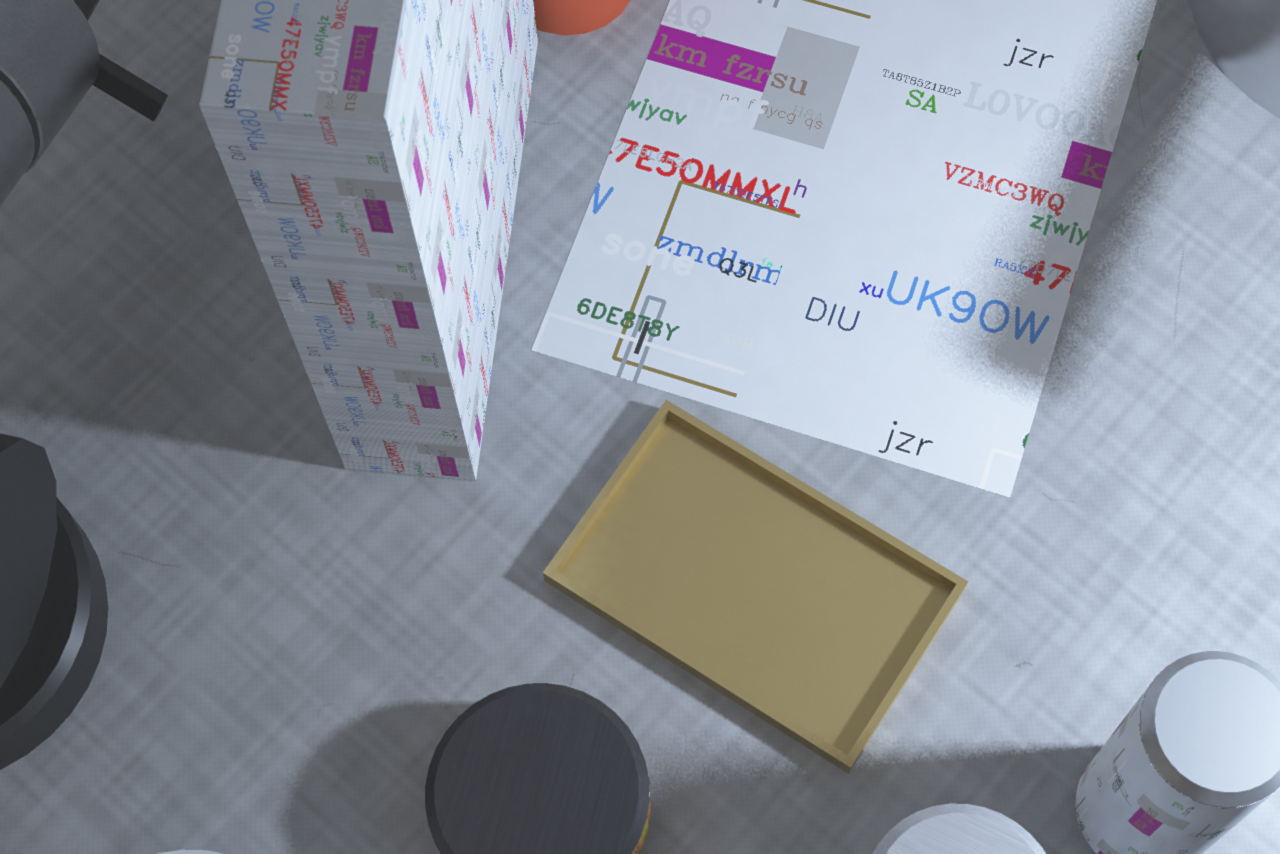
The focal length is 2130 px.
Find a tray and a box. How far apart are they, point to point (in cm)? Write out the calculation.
Tray: pixel (756, 584), depth ≈ 86.3 cm
Box: pixel (381, 202), depth ≈ 66.2 cm
Difference across the image ≈ 18.4 cm
Depth difference = 86.3 - 66.2 = 20.1 cm
Distance = sqrt(difference across the image^2 + depth difference^2) = sqrt(18.4^2 + 20.1^2) = 27.3 cm
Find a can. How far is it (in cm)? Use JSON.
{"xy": [1185, 759], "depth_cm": 70.0}
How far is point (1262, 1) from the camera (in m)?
0.893
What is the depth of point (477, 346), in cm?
85.2
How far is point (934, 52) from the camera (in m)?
0.959
